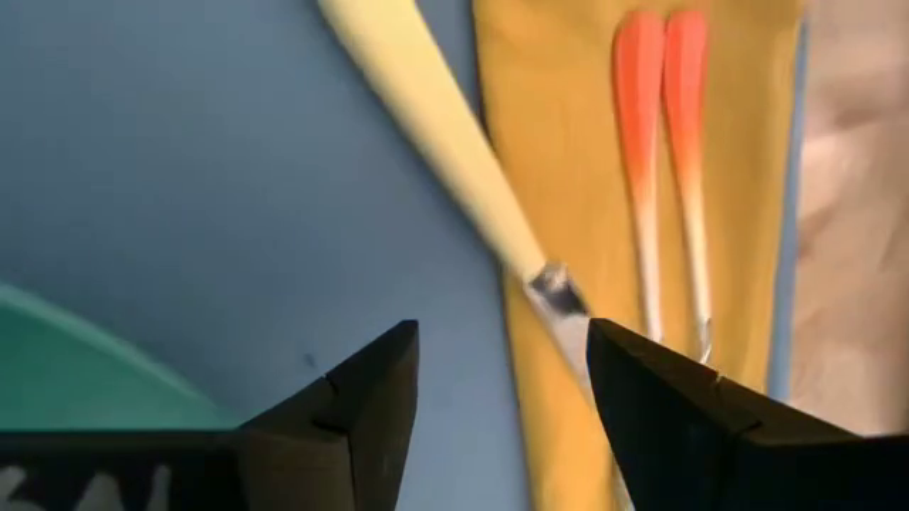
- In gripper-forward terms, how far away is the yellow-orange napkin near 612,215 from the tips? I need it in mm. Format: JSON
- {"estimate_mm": 55}
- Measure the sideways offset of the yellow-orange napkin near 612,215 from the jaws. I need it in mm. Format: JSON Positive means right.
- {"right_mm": 42}
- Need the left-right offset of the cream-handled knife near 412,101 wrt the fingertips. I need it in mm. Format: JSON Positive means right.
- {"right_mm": -21}
